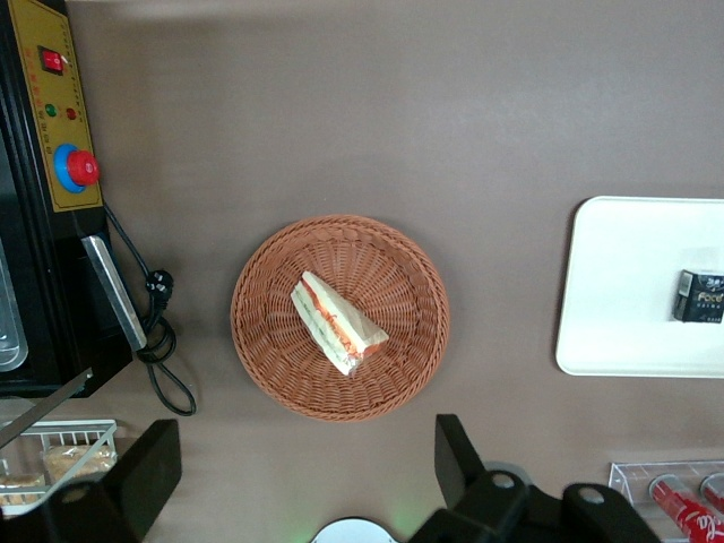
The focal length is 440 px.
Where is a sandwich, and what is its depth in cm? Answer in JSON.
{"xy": [337, 322], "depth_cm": 54.2}
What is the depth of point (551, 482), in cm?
70.9
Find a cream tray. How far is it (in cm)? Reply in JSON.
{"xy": [622, 294], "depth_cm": 63.2}
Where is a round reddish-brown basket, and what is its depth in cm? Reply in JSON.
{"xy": [272, 339], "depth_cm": 63.7}
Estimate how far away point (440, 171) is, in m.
0.594
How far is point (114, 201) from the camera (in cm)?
60.4
